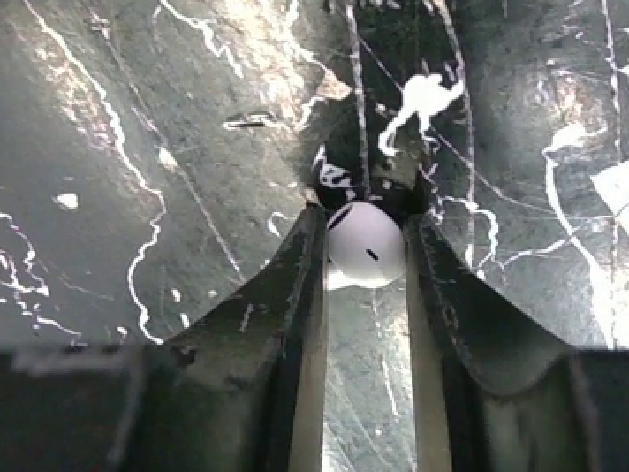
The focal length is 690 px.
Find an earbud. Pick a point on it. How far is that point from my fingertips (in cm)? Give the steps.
Where the fingertips would meet: at (369, 230), depth ≈ 14.9 cm
Earbud: at (364, 239), depth ≈ 14.2 cm
Forward = object depth - fingertip depth = 14.2 - 14.9 = -0.7 cm
Right of the fingertips ≈ -0.1 cm
Down from the fingertips ≈ 0.1 cm
Straight-line distance = sqrt(forward^2 + right^2 + down^2) = sqrt((-0.7)^2 + (-0.1)^2 + 0.1^2) = 0.7 cm
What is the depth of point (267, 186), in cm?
14.8
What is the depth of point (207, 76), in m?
0.136
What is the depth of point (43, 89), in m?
0.139
